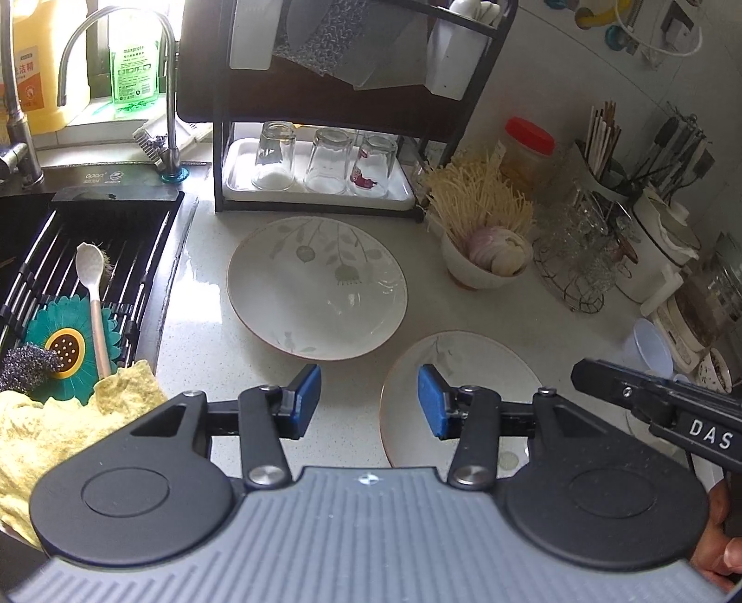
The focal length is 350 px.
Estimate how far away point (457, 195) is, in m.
0.390
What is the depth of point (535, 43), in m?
0.417
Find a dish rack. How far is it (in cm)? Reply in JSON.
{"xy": [313, 207], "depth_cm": 45.2}
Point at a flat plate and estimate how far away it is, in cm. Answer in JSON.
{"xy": [463, 371], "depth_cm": 34.8}
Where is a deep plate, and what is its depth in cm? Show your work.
Position in the image: (318, 288)
Edges: (229, 266), (405, 310)
Size in pixels = sqrt((405 - 229)^2 + (310 - 266)^2) = 181 px
Actual size ≈ 18.3 cm
Distance = focal length * actual size / size in pixels = 350 * 18.3 / 181 = 35.4 cm
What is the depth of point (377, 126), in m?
0.446
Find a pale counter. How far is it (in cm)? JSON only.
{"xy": [547, 319], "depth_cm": 46.1}
